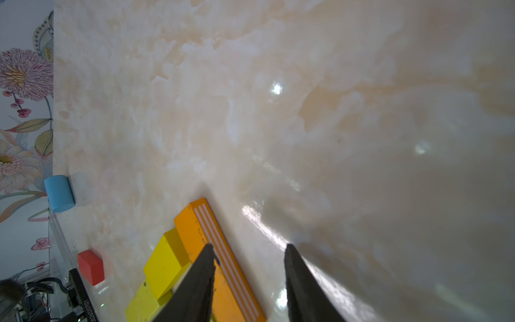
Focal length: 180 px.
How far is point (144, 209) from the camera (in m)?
0.190
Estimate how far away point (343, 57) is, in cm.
8.3
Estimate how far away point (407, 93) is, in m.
0.072
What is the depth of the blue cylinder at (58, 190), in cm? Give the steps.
Actual size ≈ 6.2 cm
Edges: (54, 175), (64, 211)
Size in the image = √((64 - 54)² + (211 - 175)²) = 37 px
Distance = focal length · actual size / size in the image = 180 · 6.2 / 37 = 30.2 cm
